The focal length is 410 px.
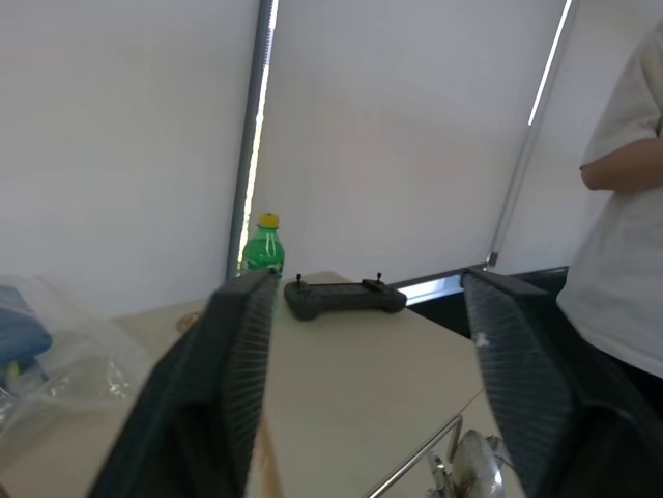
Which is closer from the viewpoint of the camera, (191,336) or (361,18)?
(191,336)

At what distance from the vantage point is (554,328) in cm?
6.9

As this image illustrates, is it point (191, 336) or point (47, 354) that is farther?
point (47, 354)

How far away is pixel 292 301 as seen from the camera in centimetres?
73.5

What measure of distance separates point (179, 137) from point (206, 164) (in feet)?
0.234

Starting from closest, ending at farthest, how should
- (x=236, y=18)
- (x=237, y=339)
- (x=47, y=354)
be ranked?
(x=237, y=339), (x=47, y=354), (x=236, y=18)

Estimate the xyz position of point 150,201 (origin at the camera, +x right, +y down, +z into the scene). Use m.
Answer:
(-0.332, -0.087, 0.747)

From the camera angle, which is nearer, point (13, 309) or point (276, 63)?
point (13, 309)

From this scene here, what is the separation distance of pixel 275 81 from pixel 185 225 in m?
0.344

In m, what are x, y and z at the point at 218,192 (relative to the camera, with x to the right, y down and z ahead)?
(-0.229, -0.114, 0.821)

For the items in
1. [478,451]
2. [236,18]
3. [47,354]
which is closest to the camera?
[478,451]

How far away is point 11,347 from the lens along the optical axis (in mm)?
388

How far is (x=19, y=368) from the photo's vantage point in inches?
14.64

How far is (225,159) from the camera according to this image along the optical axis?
80.6cm

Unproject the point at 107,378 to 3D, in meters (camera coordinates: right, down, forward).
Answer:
(-0.229, 0.131, 0.413)

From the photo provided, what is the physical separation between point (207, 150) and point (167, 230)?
0.564 feet

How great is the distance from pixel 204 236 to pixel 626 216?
850mm

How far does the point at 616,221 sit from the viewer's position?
0.831m

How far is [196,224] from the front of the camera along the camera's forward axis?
0.817 m

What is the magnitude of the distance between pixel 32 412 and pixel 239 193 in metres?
0.576

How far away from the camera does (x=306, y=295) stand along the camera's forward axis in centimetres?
74.6

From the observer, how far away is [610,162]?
2.656 ft

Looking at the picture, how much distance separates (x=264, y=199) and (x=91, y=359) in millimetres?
555
